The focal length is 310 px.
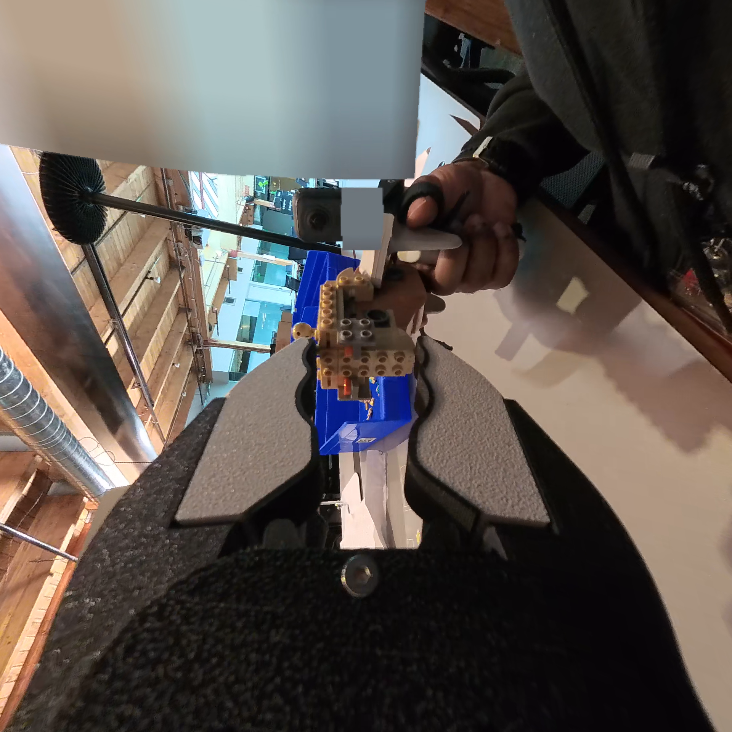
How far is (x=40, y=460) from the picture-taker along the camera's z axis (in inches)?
119.70

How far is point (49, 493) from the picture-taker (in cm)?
367.9

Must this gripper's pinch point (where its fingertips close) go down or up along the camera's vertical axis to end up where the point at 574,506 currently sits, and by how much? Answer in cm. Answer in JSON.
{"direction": "down", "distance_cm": 4.0}

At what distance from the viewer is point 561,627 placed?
0.044 metres

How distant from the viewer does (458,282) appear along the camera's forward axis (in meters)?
0.233

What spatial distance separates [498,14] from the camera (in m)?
1.138

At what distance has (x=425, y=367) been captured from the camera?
107 mm

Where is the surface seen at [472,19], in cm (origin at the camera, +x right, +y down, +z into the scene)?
(39.8, -129.0, 114.3)

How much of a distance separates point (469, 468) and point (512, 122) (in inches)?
12.19

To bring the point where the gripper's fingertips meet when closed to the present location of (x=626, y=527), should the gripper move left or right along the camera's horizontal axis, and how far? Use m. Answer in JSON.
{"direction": "right", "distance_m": 0.150}

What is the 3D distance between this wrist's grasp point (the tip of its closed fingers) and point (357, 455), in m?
0.594

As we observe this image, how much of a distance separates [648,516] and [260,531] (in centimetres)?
20.9

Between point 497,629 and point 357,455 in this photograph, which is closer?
point 497,629

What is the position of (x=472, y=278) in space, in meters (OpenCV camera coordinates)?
(0.081, -0.066, 0.233)

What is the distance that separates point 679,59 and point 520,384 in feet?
0.683

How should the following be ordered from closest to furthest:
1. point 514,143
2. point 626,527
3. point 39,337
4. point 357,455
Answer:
point 626,527 → point 514,143 → point 357,455 → point 39,337

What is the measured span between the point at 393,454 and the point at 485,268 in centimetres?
35.5

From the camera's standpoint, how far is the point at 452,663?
0.041 m

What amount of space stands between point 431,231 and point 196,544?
201 millimetres

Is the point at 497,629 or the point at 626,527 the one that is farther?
the point at 626,527

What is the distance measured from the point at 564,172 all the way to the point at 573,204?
0.098ft

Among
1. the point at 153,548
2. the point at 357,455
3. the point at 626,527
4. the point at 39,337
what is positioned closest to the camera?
the point at 153,548

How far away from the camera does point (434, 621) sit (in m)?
0.044

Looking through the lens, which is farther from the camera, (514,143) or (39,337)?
(39,337)

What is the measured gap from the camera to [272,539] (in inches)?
2.24

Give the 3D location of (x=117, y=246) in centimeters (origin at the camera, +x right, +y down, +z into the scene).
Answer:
(-372.8, -180.2, 461.6)

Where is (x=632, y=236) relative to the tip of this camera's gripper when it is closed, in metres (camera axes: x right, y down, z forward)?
(0.165, -0.069, 0.046)
